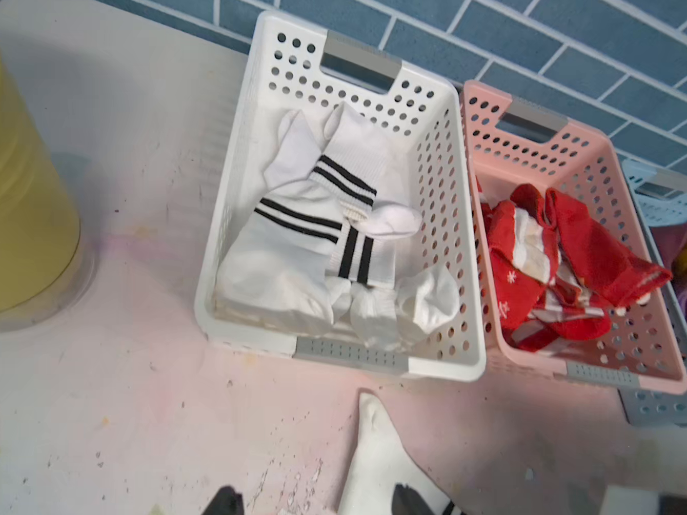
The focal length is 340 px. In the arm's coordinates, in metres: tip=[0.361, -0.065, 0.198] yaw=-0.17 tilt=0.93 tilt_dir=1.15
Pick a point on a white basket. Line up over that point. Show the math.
White basket: pixel (286, 82)
Where the gripper would land: (239, 468)
Gap right in the image ≈ 0.014 m
Gap up in the image ≈ 0.348 m
Image right, in the arm's axes = (cos(yaw), sin(yaw)) = (cos(-0.17), sin(-0.17)) = (0.986, -0.169)
Image up, in the arm's axes = (-sin(yaw), cos(yaw)) = (0.169, 0.986)
Move = gap right × image right + gap up × image up = 0.014 × (0.986, -0.169) + 0.348 × (0.169, 0.986) = (0.073, 0.341) m
Target = tip + move = (0.361, -0.065) + (0.073, 0.341) = (0.434, 0.276) m
Length of the move = √(0.073² + 0.341²) = 0.349 m
Lined up to begin with (within 0.02 m)? 0.349 ≥ 0.02, so no
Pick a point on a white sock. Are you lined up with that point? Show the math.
White sock: pixel (382, 467)
Where the gripper would land: (239, 468)
Gap right in the image ≈ 0.116 m
Gap up in the image ≈ 0.000 m
Image right, in the arm's axes = (cos(yaw), sin(yaw)) = (cos(-0.17), sin(-0.17)) = (0.986, -0.169)
Image up, in the arm's axes = (-sin(yaw), cos(yaw)) = (0.169, 0.986)
Move = gap right × image right + gap up × image up = 0.116 × (0.986, -0.169) + 0.000 × (0.169, 0.986) = (0.114, -0.020) m
Target = tip + move = (0.361, -0.065) + (0.114, -0.020) = (0.475, -0.085) m
Length of the move = √(0.114² + (-0.020)²) = 0.116 m
Lined up (within 0.02 m)? 0.116 ≥ 0.02, so no
